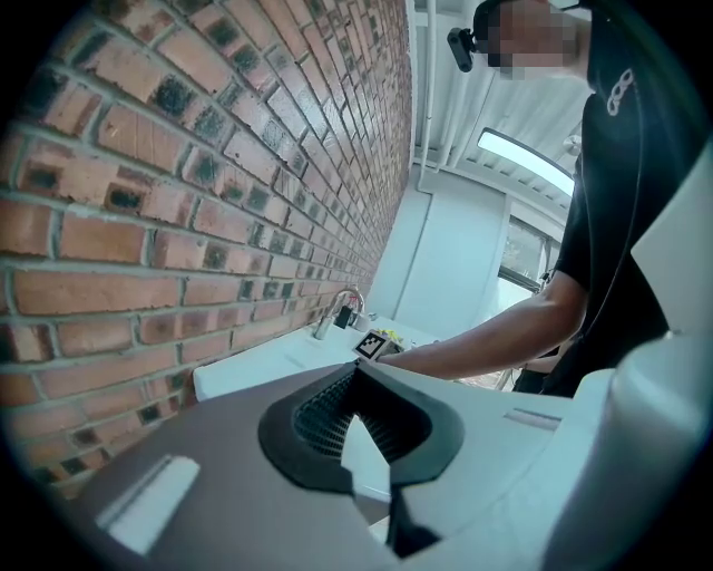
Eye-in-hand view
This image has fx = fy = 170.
Is the surface at 383,232 less than 3.9 m out from the lens? Answer: yes
What's the distance to the surface at 329,277 from the camera position? Reply in plain English. Answer: The depth is 0.74 m.
In this picture, how far from the camera is the surface at 498,232? Reply in plain English. Answer: Maybe 1.70 m.
At what distance from the camera does the surface at 506,269 appear? Reply in plain English. Answer: Looks like 1.81 m.
What distance is the surface at 342,278 from the camera at? Reply in plain English. Answer: That's 0.92 m.
what's the real distance the surface at 498,232 to the surface at 383,232
Reply in plain English. Answer: They're about 1.52 m apart.
